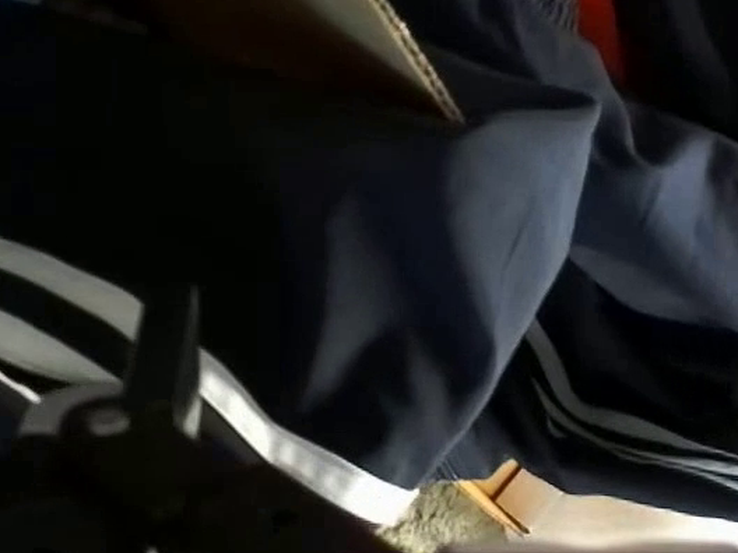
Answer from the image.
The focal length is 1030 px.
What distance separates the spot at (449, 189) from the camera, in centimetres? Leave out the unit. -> 24.3
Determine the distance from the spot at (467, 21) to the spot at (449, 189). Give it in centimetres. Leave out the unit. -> 18.7
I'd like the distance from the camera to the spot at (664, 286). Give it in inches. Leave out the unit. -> 16.7
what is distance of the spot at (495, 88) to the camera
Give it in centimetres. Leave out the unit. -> 26.7
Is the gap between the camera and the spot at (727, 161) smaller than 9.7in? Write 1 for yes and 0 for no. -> 0
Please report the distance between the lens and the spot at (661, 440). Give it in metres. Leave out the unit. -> 0.480
